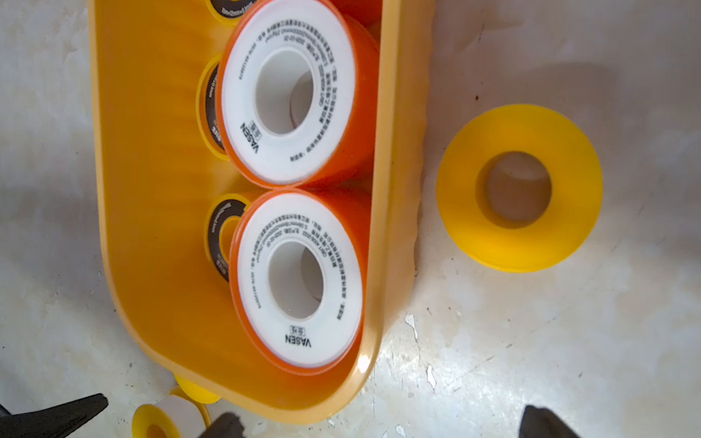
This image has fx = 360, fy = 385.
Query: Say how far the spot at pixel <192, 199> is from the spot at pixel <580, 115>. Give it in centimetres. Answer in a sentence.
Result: The straight-line distance between the spot at pixel <192, 199> and the spot at pixel <580, 115> is 21.2 centimetres.
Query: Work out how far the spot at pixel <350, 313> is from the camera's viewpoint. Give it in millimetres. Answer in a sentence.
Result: Looking through the camera, the spot at pixel <350, 313> is about 139 millimetres away.
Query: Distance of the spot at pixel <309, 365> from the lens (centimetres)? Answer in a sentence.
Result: Measured from the camera, the spot at pixel <309, 365> is 15.1 centimetres away.
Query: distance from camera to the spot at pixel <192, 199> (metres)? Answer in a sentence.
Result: The estimated depth of the spot at pixel <192, 199> from the camera is 0.232 metres.
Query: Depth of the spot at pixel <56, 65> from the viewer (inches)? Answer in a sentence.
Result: The distance from the camera to the spot at pixel <56, 65> is 13.9 inches.
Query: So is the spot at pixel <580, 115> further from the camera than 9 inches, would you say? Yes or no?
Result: No.
